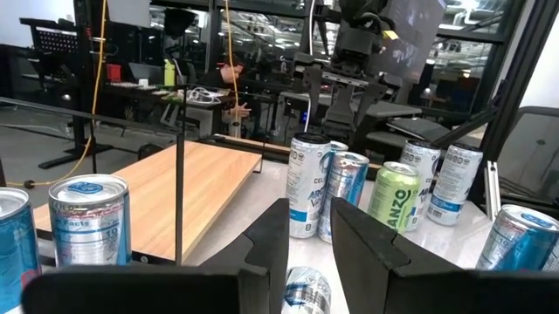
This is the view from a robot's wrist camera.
How big is the depth gap between the spot at pixel (252, 102) and the spot at pixel (373, 12)?

About 2.94 m

How far does the camera sit from the spot at pixel (123, 53)?

About 2.68 m

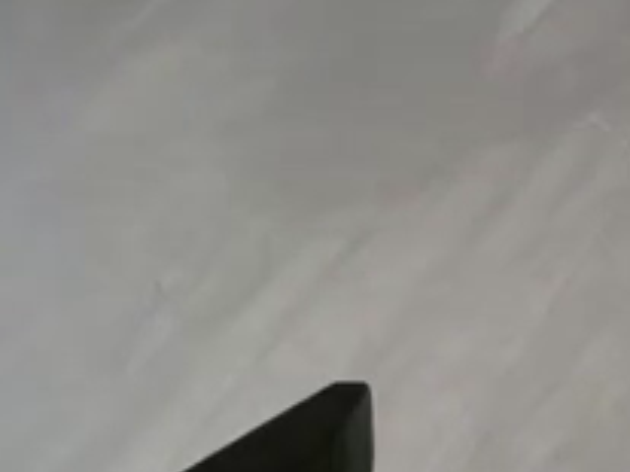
How big is the depth gap between the spot at pixel (217, 275) and the spot at pixel (287, 436)?

About 0.12 m

How far does the camera sit from the spot at pixel (120, 348)?

About 0.21 m

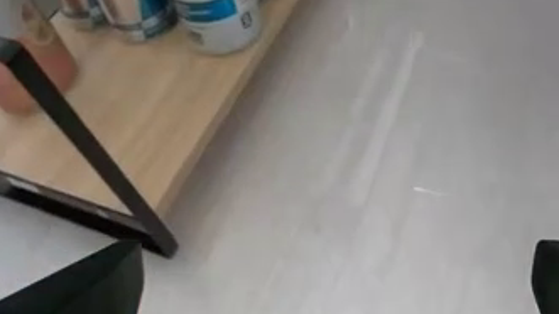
How big is the depth gap between the spot at pixel (499, 0) and the spot at pixel (80, 186)?

About 0.10 m

How far does the camera sit from the spot at pixel (529, 215)?

About 0.32 m

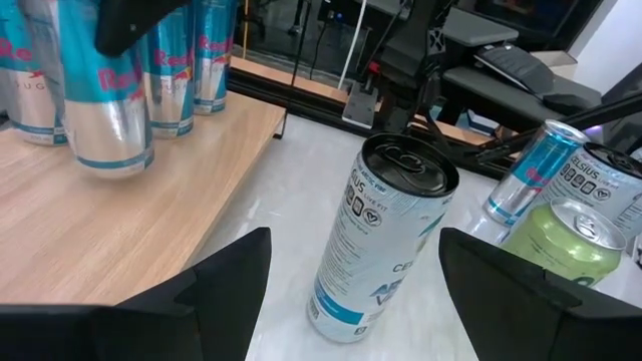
How big is the depth gap between the spot at pixel (309, 113) and the spot at pixel (500, 211)?

About 0.10 m

How far does the camera sit from the spot at pixel (72, 206)?

About 0.22 m

